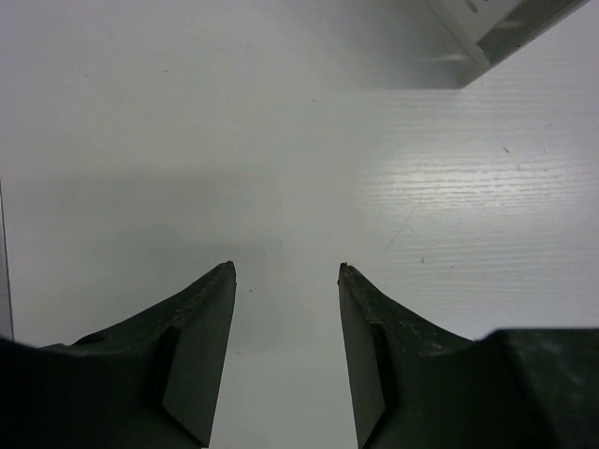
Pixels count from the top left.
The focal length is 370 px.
the spot at pixel (469, 226) depth value: 24.8 centimeters
the spot at pixel (477, 405) or the spot at pixel (272, 158) in front: The spot at pixel (477, 405)
the spot at pixel (552, 21) distance from viewpoint: 15.2 centimeters
